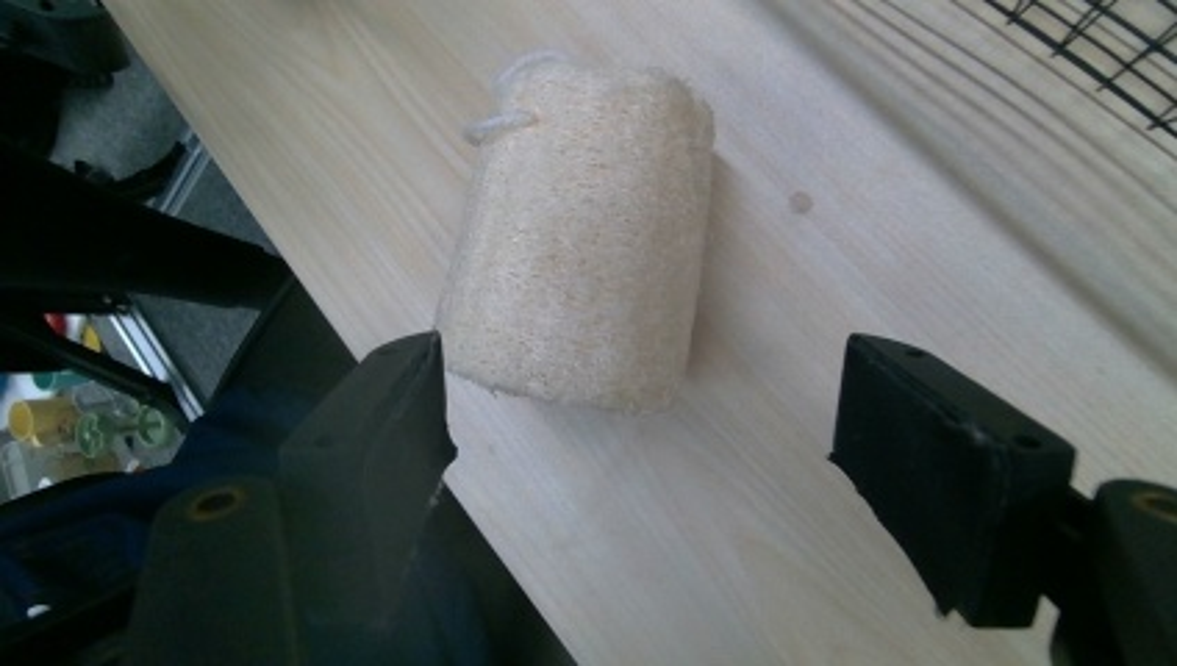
[INFO] depth at the pale loofah: 13 cm
[INFO] the pale loofah width, estimated: 6 cm
